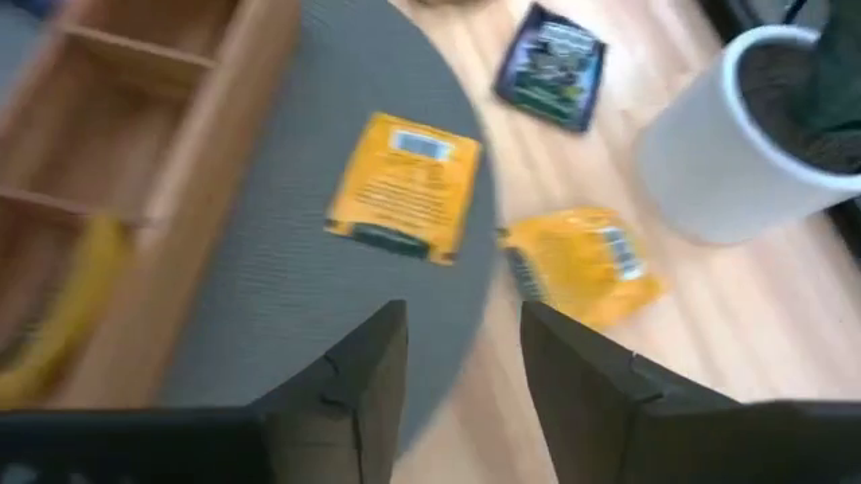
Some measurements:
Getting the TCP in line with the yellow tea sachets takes two centimetres left and zero centimetres up.
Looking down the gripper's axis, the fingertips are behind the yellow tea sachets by thirteen centimetres.
